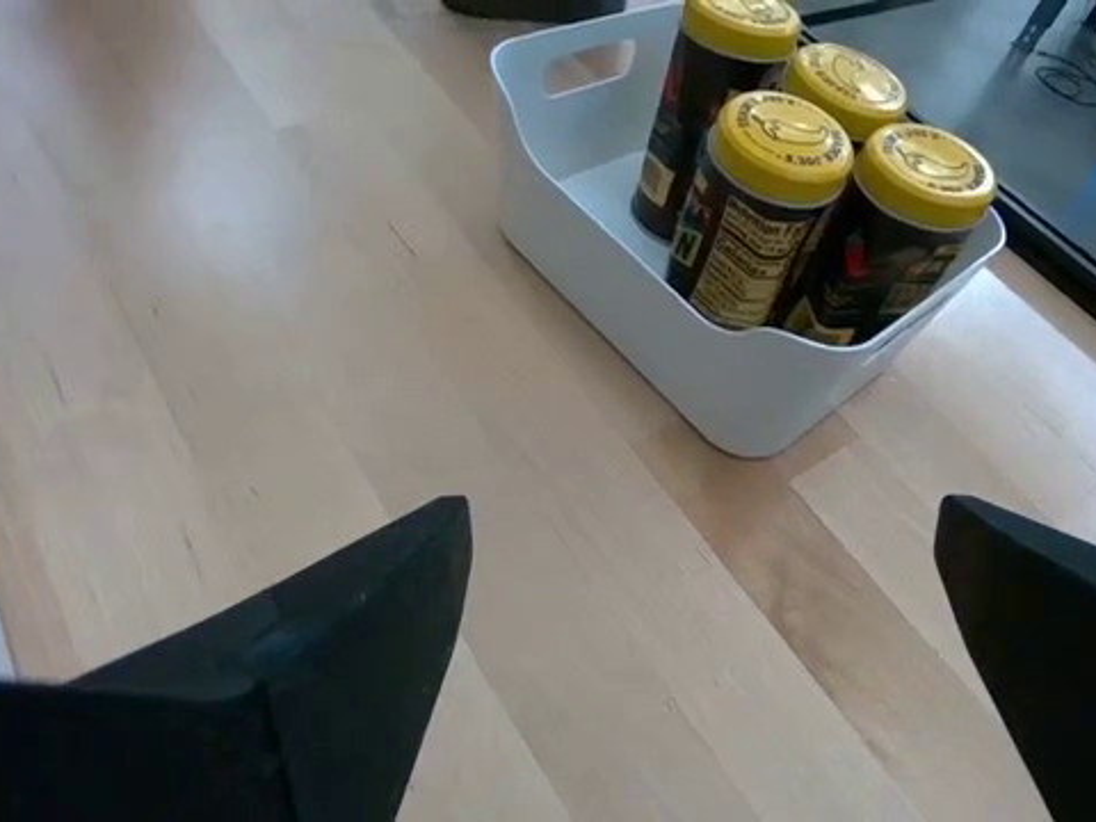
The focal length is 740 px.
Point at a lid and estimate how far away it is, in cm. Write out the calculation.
Position in the image: (836, 78)
Edge pixels: (797, 51), (893, 121)
Apparent size = √((893 - 797)² + (121 - 51)²) = 119 px
Real size ≈ 4.6 cm
Depth = focal length × real size / apparent size = 740 × 4.6 / 119 = 28.6 cm
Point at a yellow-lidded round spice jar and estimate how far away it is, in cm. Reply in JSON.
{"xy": [907, 215], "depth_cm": 25.3}
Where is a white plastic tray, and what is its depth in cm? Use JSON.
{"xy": [756, 380], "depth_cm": 26.4}
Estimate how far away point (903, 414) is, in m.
0.340
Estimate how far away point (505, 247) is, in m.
0.347
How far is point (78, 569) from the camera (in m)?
0.225
